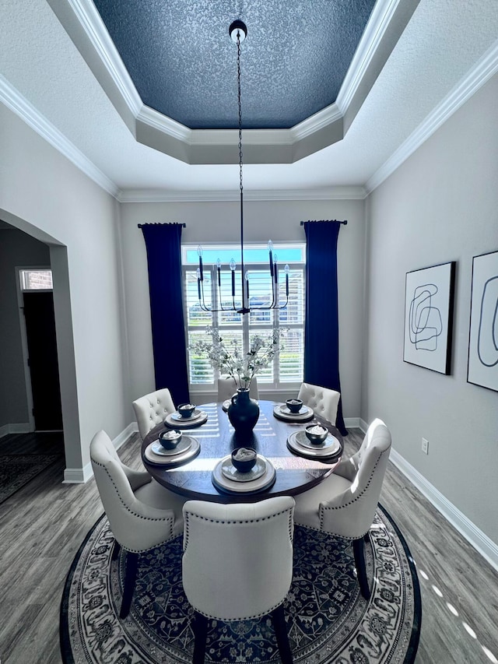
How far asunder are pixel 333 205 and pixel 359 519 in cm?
355

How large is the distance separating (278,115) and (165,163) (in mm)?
1244

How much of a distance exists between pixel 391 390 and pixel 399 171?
93.6 inches

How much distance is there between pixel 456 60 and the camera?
1.76 m

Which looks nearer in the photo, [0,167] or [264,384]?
[0,167]

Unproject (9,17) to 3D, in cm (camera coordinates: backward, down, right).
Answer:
(-146, -169, -129)

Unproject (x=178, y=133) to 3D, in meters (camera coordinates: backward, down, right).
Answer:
(-2.77, -2.02, -0.72)

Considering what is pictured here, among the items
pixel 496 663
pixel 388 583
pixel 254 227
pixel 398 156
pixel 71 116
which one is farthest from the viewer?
pixel 254 227

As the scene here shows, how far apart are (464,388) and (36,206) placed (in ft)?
12.2

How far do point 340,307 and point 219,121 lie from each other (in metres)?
2.59

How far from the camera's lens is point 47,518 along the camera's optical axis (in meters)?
2.26

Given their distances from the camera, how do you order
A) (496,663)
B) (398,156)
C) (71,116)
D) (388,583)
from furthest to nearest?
(398,156)
(71,116)
(388,583)
(496,663)

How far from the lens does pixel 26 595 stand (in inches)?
64.1

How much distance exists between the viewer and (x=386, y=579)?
1.69 meters

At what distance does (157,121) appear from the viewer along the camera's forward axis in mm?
2578

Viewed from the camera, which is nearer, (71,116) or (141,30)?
(141,30)

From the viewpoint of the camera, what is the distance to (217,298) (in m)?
3.78

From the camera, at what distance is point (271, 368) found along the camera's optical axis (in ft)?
12.7

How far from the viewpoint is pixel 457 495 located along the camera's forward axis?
2.11m

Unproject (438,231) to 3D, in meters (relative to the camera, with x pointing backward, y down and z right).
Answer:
(-2.33, -0.86, 1.62)

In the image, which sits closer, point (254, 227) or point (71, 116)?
point (71, 116)

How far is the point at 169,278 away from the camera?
3.69 meters

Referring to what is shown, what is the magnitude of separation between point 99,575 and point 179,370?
226cm
